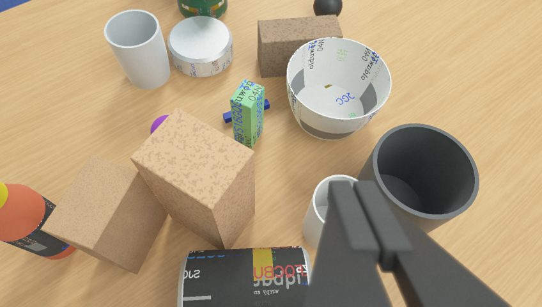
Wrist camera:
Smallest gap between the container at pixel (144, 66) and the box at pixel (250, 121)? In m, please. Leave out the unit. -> 0.121
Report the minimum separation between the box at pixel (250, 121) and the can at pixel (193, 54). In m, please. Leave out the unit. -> 0.084
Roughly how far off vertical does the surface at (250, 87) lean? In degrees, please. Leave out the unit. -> 90
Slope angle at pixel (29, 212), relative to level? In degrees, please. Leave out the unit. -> 68
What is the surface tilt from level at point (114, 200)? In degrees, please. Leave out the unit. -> 0
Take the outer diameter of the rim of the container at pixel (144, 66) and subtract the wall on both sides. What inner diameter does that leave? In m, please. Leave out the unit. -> 0.057
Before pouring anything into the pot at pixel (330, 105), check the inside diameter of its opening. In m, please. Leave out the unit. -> 0.115
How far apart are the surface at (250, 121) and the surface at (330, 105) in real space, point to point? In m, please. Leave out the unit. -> 0.134
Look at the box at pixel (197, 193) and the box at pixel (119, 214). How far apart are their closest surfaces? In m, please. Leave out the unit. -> 0.005
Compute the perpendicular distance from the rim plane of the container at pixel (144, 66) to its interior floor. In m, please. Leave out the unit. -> 0.075
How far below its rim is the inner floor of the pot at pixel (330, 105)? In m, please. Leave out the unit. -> 0.068
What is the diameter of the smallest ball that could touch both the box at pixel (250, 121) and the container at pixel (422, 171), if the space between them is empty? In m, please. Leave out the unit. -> 0.124
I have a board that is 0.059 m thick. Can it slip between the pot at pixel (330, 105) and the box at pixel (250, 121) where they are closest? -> no
